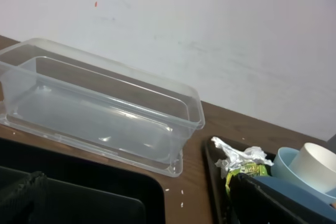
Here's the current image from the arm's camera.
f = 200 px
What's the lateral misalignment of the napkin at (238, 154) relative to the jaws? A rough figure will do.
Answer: The arm's lateral step to align the jaws with the napkin at (238, 154) is 17 centimetres to the right.
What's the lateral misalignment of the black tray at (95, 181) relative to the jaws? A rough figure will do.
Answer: The arm's lateral step to align the jaws with the black tray at (95, 181) is 6 centimetres to the left.
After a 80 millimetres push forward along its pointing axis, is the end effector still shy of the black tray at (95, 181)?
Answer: yes
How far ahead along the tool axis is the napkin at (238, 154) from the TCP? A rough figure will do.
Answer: In the pointing direction, the distance still to close between the jaws and the napkin at (238, 154) is 22 centimetres.
